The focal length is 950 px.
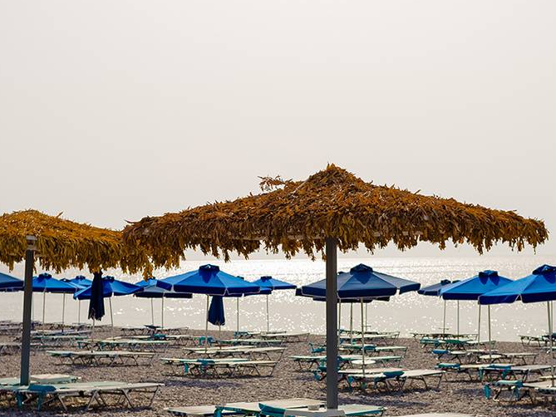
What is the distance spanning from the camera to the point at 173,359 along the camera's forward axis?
65.5ft

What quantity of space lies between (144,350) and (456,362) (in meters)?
9.64

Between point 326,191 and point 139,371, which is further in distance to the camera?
point 139,371

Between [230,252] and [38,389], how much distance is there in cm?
405

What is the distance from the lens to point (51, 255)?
12660 millimetres

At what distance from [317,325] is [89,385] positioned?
195ft

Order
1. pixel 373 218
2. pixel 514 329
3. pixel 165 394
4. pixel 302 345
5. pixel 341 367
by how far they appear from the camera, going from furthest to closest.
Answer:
pixel 514 329, pixel 302 345, pixel 341 367, pixel 165 394, pixel 373 218

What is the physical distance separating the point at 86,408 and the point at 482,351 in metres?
11.4

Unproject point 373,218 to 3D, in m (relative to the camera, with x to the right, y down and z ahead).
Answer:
(0.85, 0.09, 8.39)

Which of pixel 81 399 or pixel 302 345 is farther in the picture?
pixel 302 345

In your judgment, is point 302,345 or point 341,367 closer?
point 341,367

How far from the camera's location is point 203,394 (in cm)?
1486

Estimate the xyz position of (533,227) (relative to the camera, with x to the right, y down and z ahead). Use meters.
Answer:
(2.49, 0.18, 9.15)

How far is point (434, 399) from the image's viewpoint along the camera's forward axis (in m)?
14.6

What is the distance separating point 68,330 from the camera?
1409 inches

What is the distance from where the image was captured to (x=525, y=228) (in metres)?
9.07

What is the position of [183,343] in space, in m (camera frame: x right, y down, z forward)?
(-2.79, 3.99, 27.89)

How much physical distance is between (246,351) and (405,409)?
831cm

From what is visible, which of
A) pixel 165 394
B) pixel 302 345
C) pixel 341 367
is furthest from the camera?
pixel 302 345

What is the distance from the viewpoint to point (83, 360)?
21385mm

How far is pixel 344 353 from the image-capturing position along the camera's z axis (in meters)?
21.8

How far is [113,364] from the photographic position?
20710 mm

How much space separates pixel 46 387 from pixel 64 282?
14.9 m
